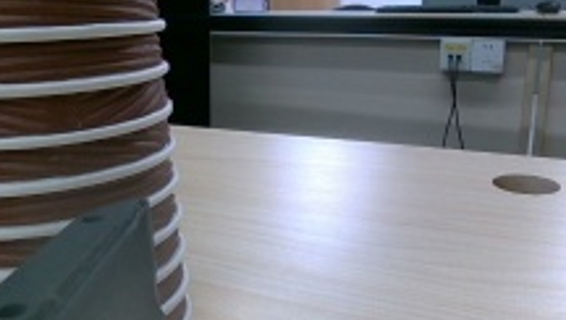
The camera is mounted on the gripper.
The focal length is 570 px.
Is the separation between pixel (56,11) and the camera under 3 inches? No.
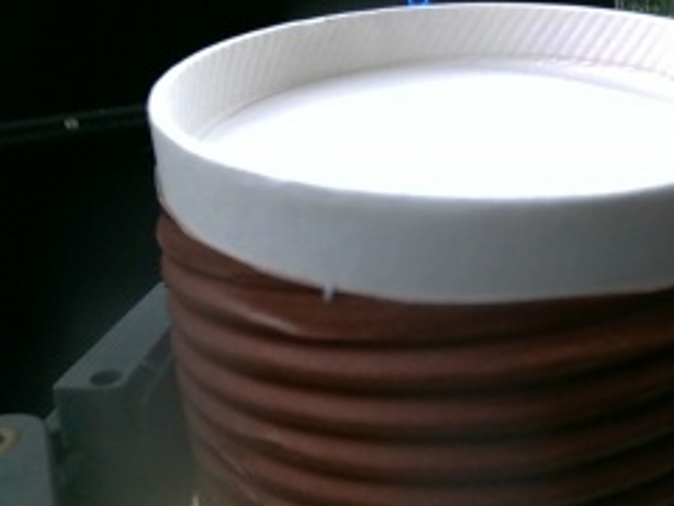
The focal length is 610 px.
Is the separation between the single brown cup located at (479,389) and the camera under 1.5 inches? No.
